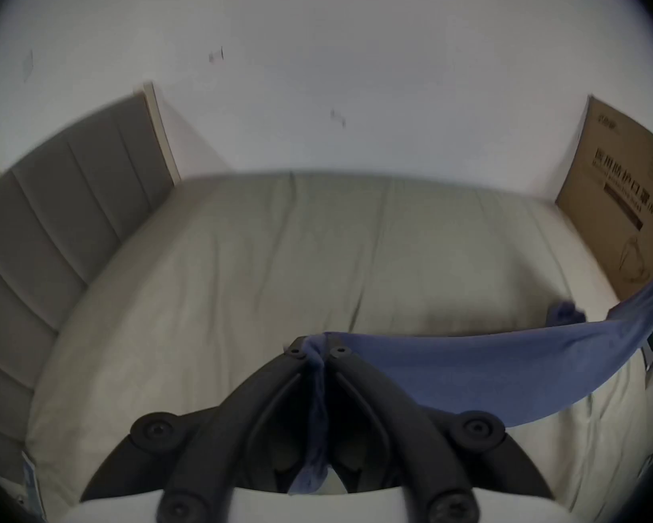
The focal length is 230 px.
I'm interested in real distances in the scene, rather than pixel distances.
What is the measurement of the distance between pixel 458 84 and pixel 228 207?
0.696 m

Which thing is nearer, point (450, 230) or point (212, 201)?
point (450, 230)

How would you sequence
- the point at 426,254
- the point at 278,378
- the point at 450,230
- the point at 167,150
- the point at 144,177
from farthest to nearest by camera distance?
the point at 167,150 → the point at 144,177 → the point at 450,230 → the point at 426,254 → the point at 278,378

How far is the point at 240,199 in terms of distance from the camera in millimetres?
531

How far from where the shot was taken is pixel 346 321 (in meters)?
0.315

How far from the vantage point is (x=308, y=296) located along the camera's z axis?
13.48 inches

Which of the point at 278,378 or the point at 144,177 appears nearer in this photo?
the point at 278,378

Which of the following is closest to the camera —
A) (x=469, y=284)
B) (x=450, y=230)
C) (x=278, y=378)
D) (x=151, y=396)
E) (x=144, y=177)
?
(x=278, y=378)

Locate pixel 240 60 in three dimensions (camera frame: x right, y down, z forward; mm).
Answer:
(-223, -533, 413)

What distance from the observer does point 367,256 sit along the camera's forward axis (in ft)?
1.317

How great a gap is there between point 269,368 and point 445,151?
2.379 ft

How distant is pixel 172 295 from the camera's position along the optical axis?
13.06 inches

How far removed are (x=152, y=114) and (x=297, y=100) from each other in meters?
0.494

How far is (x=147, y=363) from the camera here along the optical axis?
0.246 meters

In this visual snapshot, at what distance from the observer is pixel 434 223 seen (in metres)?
0.469

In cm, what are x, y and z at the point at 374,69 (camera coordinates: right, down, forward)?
(12.9, -48.2, 42.9)

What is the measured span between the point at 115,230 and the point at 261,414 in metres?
0.683

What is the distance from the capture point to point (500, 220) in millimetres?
489

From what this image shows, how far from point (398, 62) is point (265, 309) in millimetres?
638

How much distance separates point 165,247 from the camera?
41.5 centimetres

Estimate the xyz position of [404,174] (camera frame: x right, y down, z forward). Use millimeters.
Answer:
(243, -261, 635)

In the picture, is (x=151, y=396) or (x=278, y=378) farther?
(x=151, y=396)

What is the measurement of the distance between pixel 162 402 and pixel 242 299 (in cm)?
20.0
